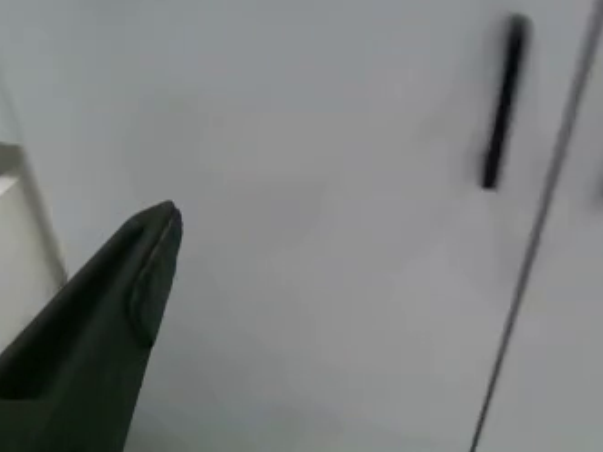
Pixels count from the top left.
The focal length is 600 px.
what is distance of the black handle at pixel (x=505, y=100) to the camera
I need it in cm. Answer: I'd say 33.8 cm.
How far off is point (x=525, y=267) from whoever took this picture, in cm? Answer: Maybe 43.6 cm.
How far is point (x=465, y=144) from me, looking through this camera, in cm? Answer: Depth: 38.7 cm.
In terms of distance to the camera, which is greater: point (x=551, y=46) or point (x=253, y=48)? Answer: That's point (x=253, y=48).
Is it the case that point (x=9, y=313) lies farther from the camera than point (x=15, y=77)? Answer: yes
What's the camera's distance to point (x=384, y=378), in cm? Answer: Depth: 55.3 cm.
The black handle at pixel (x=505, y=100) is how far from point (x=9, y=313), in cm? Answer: It comes to 45.1 cm.
